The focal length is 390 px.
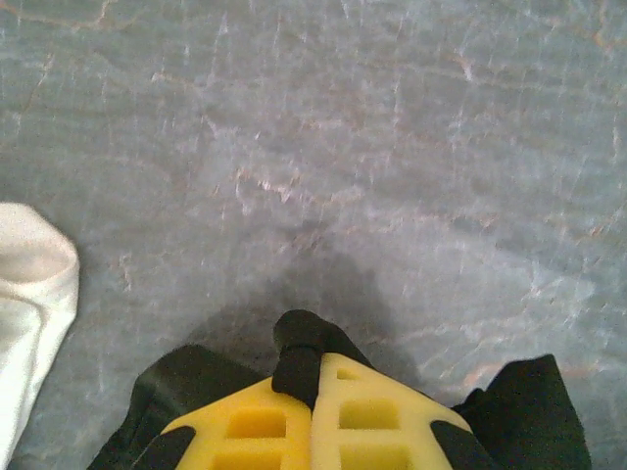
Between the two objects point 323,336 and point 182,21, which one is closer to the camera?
point 323,336

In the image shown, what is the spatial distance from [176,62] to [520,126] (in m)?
0.218

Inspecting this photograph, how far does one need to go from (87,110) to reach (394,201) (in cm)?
19.9

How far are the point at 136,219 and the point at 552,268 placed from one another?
0.852ft

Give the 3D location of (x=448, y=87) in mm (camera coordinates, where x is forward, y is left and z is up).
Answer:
(238, -87, 92)

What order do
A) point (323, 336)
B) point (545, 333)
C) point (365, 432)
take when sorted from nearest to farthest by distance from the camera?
point (365, 432) → point (323, 336) → point (545, 333)

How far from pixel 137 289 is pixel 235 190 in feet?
0.283

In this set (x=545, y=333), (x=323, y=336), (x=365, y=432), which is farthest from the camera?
(x=545, y=333)

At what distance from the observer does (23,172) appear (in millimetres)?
238

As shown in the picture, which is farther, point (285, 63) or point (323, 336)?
point (285, 63)

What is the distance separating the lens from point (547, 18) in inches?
9.39

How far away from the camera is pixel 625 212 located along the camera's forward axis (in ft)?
0.781

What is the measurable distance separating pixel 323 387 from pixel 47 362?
0.230 m

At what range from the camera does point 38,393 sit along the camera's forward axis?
0.237m

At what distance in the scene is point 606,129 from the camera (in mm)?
238

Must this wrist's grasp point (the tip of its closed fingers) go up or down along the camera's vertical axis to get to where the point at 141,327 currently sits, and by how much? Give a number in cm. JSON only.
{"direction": "down", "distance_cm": 2.2}

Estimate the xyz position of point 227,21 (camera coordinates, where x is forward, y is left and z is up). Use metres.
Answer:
(0.238, 0.050, 0.134)

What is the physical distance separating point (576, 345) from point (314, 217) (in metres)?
0.181

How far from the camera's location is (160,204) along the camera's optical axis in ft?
0.780

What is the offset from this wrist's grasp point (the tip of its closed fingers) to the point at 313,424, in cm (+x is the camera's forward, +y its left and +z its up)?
(-3.0, 0.0, 0.3)

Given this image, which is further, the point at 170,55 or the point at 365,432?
the point at 170,55

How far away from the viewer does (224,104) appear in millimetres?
238

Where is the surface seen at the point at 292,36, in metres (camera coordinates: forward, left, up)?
(0.238, 0.010, 0.124)

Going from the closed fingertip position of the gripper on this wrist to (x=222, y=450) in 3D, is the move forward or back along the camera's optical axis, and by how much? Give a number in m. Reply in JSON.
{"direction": "back", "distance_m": 0.036}

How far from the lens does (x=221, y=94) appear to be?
0.781 ft

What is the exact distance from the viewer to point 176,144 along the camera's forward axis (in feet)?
0.780

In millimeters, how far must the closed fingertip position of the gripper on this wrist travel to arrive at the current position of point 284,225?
151
